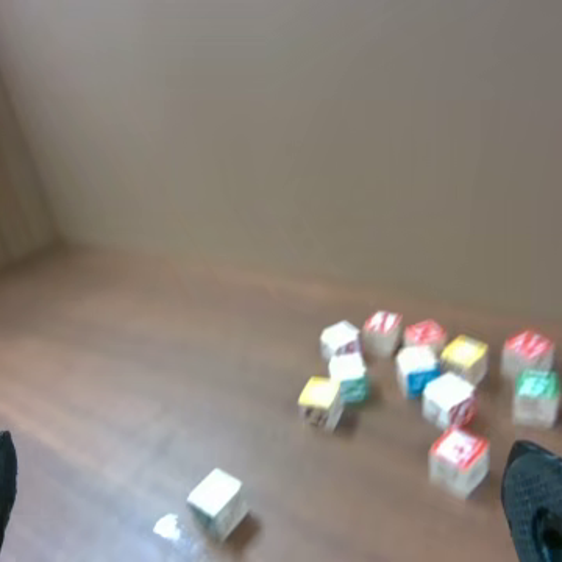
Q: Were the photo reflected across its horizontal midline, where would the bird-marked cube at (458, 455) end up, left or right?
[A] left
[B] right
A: B
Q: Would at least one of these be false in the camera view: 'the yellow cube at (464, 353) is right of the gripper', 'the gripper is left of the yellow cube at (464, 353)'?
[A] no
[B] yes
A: A
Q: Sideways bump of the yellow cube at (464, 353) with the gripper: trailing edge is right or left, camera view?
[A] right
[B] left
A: B
